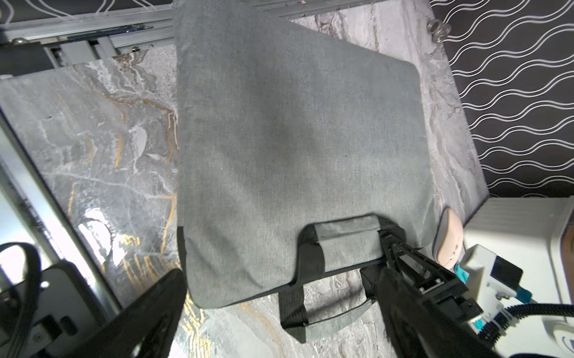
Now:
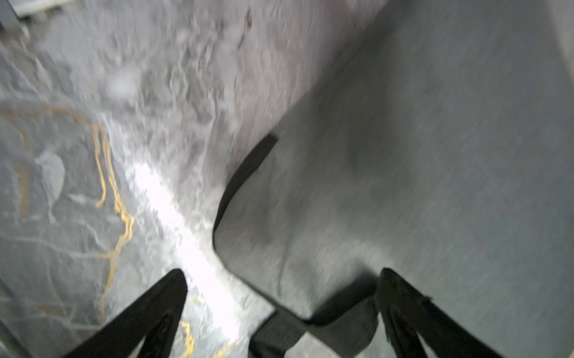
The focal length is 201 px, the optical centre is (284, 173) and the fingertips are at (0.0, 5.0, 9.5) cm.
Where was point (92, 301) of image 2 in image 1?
[157, 232]
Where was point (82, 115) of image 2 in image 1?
[161, 104]
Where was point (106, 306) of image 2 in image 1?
[167, 236]
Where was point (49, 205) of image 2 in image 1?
[134, 160]
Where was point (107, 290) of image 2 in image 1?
[168, 223]
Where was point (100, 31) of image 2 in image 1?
[174, 58]
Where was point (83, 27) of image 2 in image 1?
[165, 56]
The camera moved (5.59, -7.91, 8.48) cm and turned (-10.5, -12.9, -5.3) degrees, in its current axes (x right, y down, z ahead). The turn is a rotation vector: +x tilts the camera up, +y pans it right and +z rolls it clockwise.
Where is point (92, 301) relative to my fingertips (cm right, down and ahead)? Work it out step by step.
Match in image 1: (157, 232)
Lens distortion: small
Corrected for the turn = (157, 232) rotated by (10.5, 12.9, 5.3) degrees = (213, 181)
Disparity in x = 213 - 92 = 121 px
Pixels from centre = 213 - 284 = -71 px
Depth = (focal length · move right - pixels from centre · move ahead) / disparity = (201 · 5.59 - (-71) · 8.48) / 121 = (1123.59 - (-602.08)) / 121 = 1725.67 / 121 = 14.3 cm
Right of the camera ≈ -13.7 cm
Down from the camera ≈ 8.7 cm
From the fingertips = (right, down, depth) - fingertips = (-13.7, 8.7, 14.3) - (0.0, 5.0, 9.5) = (-13.7, 3.7, 4.8) cm
Between the fingers? no
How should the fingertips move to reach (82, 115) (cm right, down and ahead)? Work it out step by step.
Match in image 1: (161, 104)
Lens distortion: small
Corrected for the turn = (161, 104) rotated by (10.5, 12.9, 5.3) degrees = (217, 60)
Disparity in x = 217 - 82 = 135 px
Pixels from centre = 217 - 284 = -67 px
Depth = (focal length · move right - pixels from centre · move ahead) / disparity = (201 · 5.59 - (-67) · 8.48) / 135 = (1123.59 - (-568.16)) / 135 = 1691.75 / 135 = 12.5 cm
Right of the camera ≈ -12.6 cm
Down from the camera ≈ -3.4 cm
From the fingertips = (right, down, depth) - fingertips = (-12.6, -3.4, 12.5) - (0.0, 5.0, 9.5) = (-12.6, -8.4, 3.0) cm
Between the fingers? no
